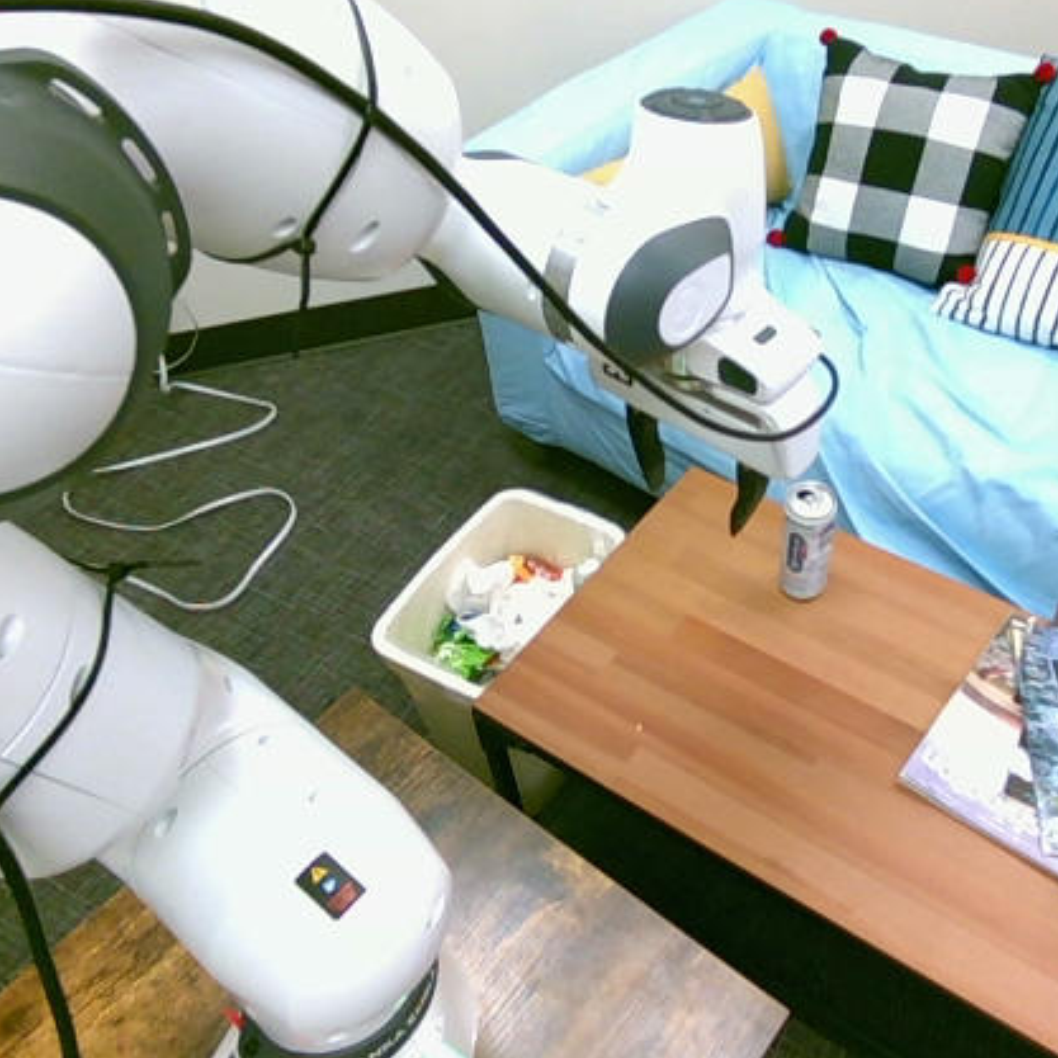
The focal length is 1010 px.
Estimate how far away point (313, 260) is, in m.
0.376
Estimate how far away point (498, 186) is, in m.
0.598
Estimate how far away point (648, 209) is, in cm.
57.0
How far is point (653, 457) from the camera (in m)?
0.841
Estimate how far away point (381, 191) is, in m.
0.362
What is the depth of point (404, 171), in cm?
36.0
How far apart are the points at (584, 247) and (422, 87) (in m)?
0.213
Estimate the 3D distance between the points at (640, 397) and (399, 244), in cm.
41.4
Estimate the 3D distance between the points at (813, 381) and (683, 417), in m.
0.110
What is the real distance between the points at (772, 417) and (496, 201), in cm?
23.0
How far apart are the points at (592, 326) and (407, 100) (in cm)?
23.0
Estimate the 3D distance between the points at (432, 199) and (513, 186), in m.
0.234
